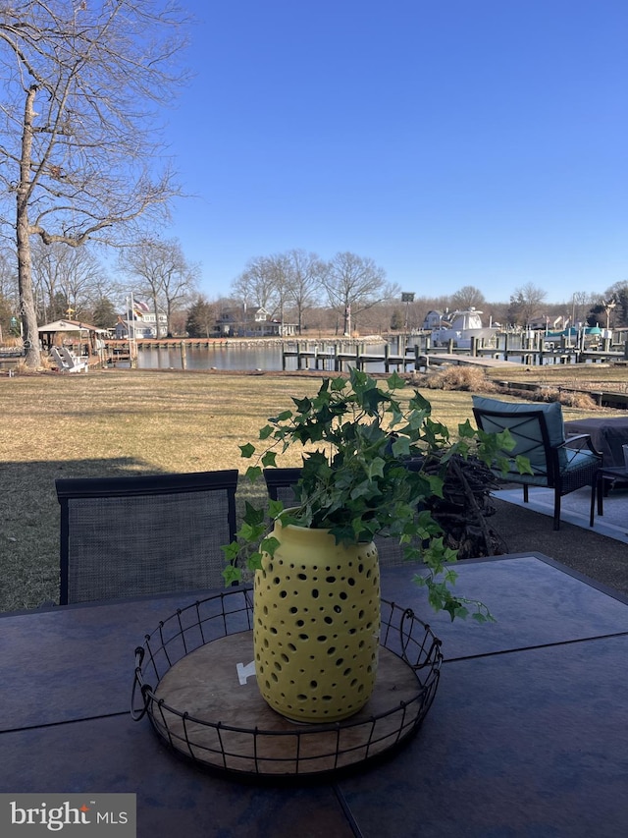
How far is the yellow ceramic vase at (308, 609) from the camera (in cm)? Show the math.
Edge pixels: (313, 528), (313, 723)
Real size: about 30.7 cm
Size in pixels = 723 - 528 = 195 px
Focal length: about 580 px
Distance = focal length * real size / size in pixels = 580 * 30.7 / 195 = 91.3 cm
